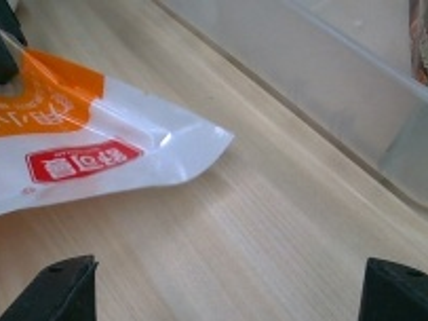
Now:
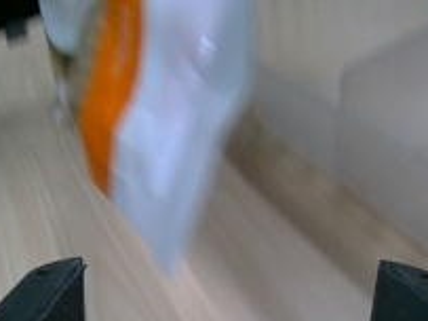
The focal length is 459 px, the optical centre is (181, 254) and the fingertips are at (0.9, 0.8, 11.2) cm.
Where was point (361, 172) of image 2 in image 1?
[243, 30]
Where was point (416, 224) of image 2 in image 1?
[295, 87]
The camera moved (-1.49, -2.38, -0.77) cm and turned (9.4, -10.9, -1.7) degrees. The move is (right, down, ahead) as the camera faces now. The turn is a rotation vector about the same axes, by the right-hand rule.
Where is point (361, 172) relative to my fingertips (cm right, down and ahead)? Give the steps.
Match in image 1: (243, 30)
Lens distortion: small
Corrected for the turn = (243, 30) rotated by (-9.4, 10.9, 1.7) degrees = (334, 113)
Shift in y = 113 - 172 = -59 px
Pixels from centre = 113 - 254 = -141 px
Depth = (focal length · move down - pixels from centre · move ahead) / shift = (459 · (-2.38) - (-141) · (-0.77)) / (-59) = (-1092.42 - 108.57) / (-59) = -1200.99 / (-59) = 20.4 cm
Right of the camera = (x - centre x) · depth / focal length = (361 - 181) · 20.4 / 459 = 8.0 cm
Down from the camera = (y - centre y) · depth / focal length = (172 - 254) · 20.4 / 459 = -3.6 cm
Offset = (right, down, depth) - fingertips = (8.0, -3.6, 20.4) - (0.9, 0.8, 11.2) = (7.1, -4.4, 9.2) cm
Between the fingers? no
